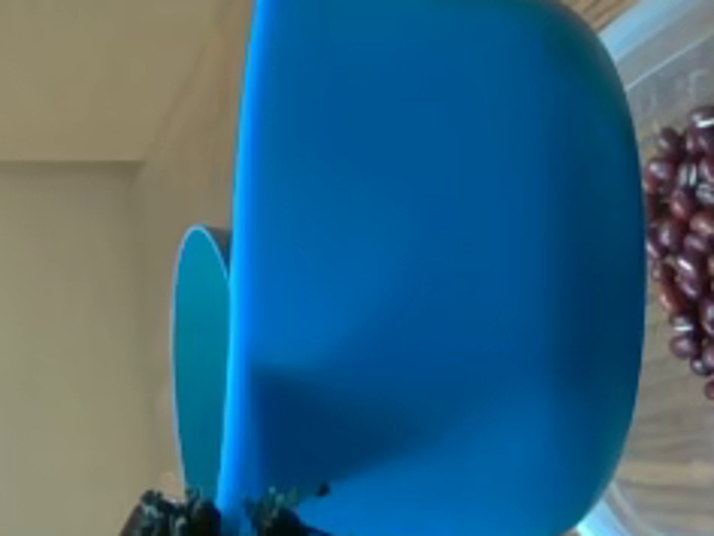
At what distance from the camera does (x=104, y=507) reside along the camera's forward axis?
116.1 cm

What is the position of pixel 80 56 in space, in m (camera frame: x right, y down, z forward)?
(-0.251, -0.192, 0.857)

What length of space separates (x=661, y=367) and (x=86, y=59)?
0.686 m

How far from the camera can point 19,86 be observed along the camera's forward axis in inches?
35.96

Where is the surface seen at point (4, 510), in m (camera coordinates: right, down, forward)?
(-0.408, 0.279, 1.115)

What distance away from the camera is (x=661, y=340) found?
31.1 centimetres

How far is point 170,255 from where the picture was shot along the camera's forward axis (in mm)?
1038

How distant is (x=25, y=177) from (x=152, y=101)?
259mm

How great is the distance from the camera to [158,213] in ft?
3.566

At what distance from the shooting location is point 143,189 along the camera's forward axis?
118.8 centimetres

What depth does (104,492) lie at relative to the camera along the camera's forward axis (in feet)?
3.813

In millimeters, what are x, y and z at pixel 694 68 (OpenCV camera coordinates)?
(67, -40, 203)

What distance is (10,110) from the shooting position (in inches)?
38.00

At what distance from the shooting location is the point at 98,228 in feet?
3.899
